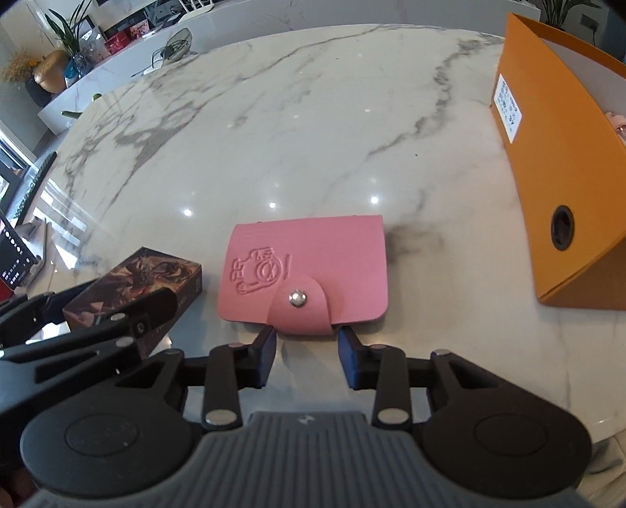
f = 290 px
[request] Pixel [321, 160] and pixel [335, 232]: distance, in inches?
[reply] approximately 4.0 inches
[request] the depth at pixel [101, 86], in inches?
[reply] approximately 51.1 inches
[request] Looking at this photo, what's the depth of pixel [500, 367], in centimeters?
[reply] approximately 14.3 centimeters
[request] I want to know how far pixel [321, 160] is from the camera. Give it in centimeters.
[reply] approximately 23.6 centimeters
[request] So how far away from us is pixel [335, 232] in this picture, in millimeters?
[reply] approximately 161 millimeters
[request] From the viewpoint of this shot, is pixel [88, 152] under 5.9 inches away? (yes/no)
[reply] no
